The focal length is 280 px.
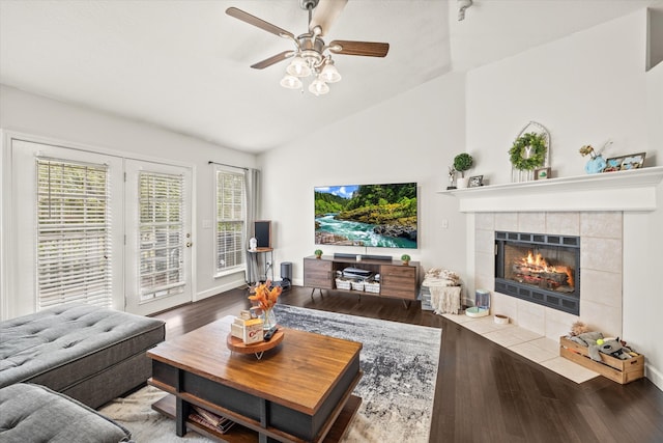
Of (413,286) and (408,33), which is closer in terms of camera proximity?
(408,33)

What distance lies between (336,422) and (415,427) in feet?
1.65

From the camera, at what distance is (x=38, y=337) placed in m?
1.87

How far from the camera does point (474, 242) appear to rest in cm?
376

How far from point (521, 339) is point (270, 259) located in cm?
385

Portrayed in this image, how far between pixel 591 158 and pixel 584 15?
1268 millimetres

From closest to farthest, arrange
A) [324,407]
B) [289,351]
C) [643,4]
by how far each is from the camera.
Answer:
[324,407] < [289,351] < [643,4]

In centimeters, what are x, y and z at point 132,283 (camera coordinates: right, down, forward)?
(-239, 75, 342)

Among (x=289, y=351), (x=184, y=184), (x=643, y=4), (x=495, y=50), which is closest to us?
(x=289, y=351)

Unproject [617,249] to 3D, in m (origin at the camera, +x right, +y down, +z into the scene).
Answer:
(2.46, 0.24, 2.45)

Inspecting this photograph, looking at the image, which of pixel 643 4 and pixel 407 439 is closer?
pixel 407 439

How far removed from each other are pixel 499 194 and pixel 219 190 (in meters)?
4.00

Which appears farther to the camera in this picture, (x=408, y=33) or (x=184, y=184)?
(x=184, y=184)

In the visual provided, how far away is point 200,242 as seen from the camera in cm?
427

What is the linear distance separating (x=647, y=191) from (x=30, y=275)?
527 cm

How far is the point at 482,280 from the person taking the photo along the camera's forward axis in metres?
3.64

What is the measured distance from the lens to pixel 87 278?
9.80 feet

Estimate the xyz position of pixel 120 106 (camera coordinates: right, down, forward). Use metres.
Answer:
(-2.24, -1.22, 3.02)

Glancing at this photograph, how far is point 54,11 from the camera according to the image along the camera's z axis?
186cm

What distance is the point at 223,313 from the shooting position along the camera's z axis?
367cm

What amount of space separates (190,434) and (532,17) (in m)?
4.27

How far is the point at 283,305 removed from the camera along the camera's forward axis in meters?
3.98

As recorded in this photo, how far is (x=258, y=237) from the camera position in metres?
4.91
